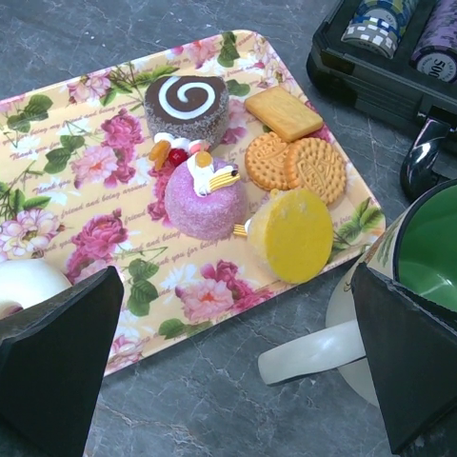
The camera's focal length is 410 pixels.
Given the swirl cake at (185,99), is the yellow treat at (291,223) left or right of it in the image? right
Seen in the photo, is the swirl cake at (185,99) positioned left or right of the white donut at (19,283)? right
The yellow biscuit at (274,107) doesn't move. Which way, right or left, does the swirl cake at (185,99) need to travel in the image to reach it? right
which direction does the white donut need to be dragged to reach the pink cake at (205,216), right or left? right
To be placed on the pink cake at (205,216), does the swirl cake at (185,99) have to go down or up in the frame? down
